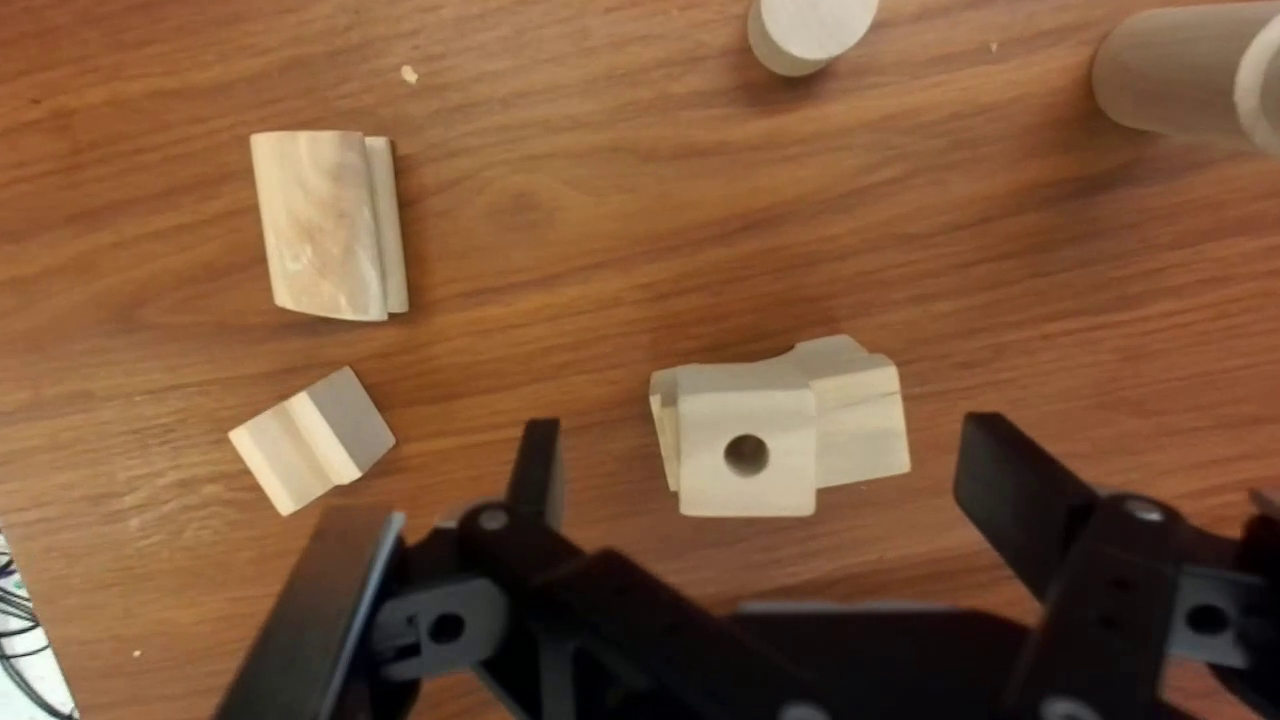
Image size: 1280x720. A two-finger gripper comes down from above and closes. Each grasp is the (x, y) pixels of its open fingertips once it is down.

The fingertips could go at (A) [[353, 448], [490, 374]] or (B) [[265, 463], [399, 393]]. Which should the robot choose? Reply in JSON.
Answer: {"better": "B", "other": "finger_hits_object"}

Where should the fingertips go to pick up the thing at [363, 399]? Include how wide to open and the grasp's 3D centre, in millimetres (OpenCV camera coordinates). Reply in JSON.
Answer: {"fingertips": [[295, 366], [366, 491]], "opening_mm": 47, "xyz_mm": [-100, 22, 238]}

